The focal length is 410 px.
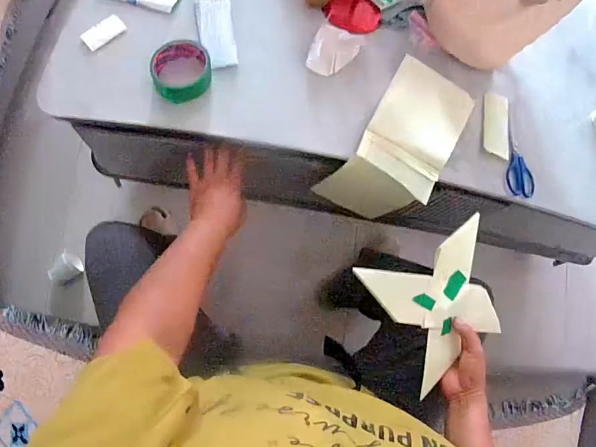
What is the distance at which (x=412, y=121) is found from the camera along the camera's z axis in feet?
1.97

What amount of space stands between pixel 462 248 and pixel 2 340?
2.380 feet

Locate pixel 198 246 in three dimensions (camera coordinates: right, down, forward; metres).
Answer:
(-0.118, 0.027, 0.478)

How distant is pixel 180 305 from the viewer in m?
0.40

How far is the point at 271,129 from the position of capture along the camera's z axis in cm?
58.5

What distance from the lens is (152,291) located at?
1.292 ft

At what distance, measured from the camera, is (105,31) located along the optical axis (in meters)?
0.57

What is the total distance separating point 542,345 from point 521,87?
1008mm

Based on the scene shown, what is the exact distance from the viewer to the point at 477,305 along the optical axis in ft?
1.73

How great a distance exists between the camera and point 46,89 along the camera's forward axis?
53.8 centimetres

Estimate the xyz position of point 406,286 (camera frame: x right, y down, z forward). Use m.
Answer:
(0.140, 0.080, 0.510)

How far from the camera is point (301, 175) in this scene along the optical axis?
62.1 cm

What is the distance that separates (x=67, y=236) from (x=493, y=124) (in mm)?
1080

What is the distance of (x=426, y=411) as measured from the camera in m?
0.52

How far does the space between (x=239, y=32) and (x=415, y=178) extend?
356 millimetres

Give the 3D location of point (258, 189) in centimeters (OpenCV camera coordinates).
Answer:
(-5.9, -5.2, 62.1)

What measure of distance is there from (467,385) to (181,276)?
0.40 m
